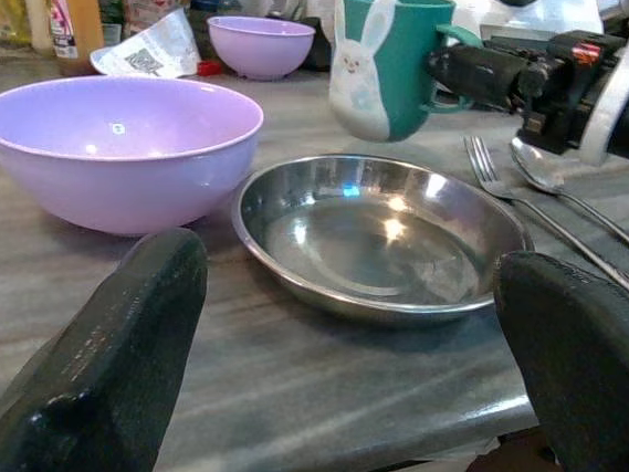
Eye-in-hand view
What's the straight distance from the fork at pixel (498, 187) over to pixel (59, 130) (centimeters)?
My estimate is 31.5 cm.
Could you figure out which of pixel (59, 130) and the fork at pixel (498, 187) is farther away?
The fork at pixel (498, 187), I'd say.
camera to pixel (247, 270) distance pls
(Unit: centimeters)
Maybe 23.6 cm.
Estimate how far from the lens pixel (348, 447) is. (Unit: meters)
Approximately 0.163 m.
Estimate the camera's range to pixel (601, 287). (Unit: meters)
That's 0.075 m.
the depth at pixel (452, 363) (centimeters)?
19.9 cm, roughly.
